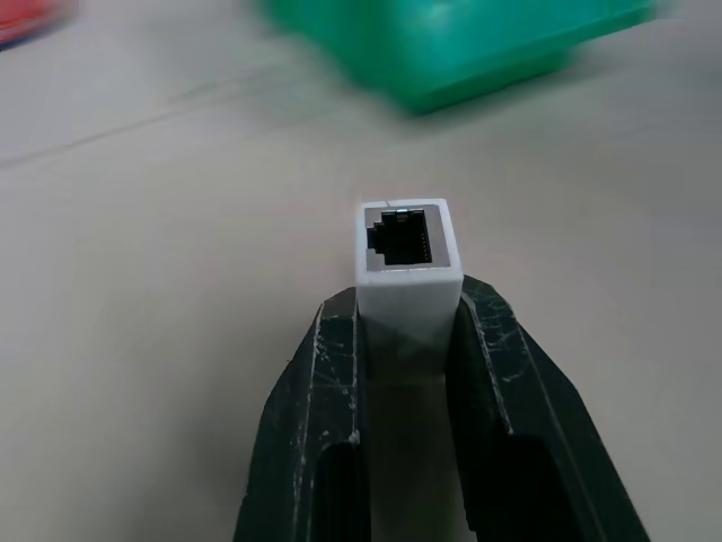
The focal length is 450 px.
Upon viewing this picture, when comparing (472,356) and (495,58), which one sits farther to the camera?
(495,58)

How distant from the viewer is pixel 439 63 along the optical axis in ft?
0.560

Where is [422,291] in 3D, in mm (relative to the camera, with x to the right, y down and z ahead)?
(10, 3, 74)

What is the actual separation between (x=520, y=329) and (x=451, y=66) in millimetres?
138

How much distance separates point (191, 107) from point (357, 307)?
0.565ft

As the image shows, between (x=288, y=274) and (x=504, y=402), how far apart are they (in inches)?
2.93

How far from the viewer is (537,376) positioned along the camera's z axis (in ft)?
0.206

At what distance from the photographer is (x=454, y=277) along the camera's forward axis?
0.240ft

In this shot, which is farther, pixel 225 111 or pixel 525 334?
pixel 225 111

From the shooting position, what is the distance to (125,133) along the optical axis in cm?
19.2

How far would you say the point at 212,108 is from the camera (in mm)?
204

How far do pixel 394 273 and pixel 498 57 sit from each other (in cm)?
14.7

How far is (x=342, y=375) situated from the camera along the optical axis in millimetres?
63

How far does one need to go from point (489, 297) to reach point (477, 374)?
1.8cm

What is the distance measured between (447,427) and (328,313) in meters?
0.031

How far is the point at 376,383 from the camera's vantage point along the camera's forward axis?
3.44 inches

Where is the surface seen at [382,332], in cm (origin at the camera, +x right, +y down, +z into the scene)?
(0.4, 1.1, 8.0)

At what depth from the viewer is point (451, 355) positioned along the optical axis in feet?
0.262

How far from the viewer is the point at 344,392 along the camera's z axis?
0.061 m

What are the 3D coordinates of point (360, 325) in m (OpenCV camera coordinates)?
(0.000, 0.009, 0.076)
